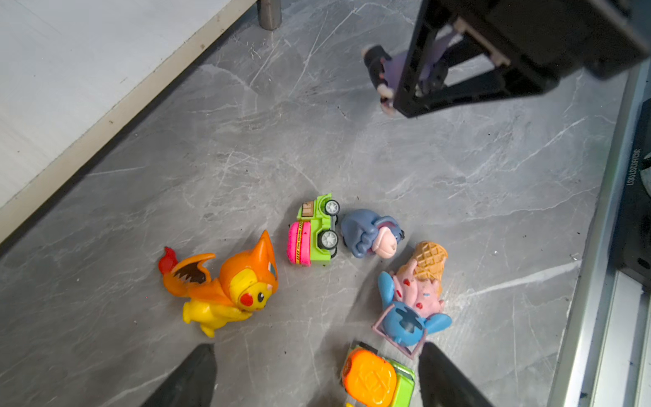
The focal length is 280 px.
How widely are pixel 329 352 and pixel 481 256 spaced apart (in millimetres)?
144

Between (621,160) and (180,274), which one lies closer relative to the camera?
(180,274)

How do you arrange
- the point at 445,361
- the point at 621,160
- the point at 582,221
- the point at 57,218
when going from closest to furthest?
the point at 445,361
the point at 57,218
the point at 582,221
the point at 621,160

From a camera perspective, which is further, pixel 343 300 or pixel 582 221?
pixel 582 221

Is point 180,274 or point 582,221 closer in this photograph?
point 180,274

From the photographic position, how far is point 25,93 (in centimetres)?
16.8

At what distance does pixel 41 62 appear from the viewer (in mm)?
176

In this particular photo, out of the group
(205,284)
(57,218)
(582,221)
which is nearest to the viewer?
(205,284)

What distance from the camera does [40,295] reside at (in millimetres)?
191

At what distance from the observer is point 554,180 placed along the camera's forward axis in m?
0.266

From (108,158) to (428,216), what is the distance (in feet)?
0.894

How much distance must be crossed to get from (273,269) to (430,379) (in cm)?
11.8

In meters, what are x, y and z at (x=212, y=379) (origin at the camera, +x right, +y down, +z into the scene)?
(-0.037, 0.054, 0.092)

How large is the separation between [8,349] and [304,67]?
0.305 m

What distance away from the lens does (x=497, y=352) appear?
0.693 ft

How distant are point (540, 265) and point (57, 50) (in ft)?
1.281

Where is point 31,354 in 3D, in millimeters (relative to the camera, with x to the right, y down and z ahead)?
(-194, 93, 180)

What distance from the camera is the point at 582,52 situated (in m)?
0.090

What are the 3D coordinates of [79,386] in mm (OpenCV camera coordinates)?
(-159, 110, 177)

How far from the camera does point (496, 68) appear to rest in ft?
0.404

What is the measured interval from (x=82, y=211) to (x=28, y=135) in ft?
0.226

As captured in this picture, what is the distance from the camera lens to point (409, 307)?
0.183 meters

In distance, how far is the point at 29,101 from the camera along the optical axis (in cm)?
16.7
